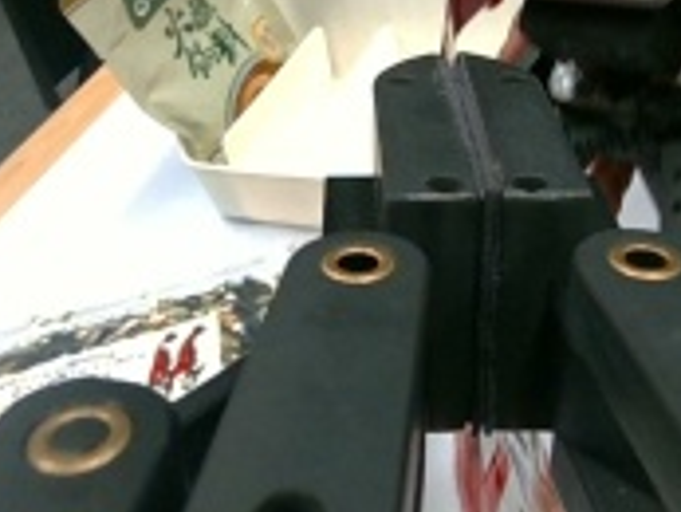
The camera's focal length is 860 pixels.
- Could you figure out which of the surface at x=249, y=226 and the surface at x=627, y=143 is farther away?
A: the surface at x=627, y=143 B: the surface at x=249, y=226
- B
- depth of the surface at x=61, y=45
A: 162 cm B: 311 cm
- A
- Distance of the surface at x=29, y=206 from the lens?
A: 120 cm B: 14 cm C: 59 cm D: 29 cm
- C
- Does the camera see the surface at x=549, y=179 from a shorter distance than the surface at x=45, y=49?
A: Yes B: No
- A
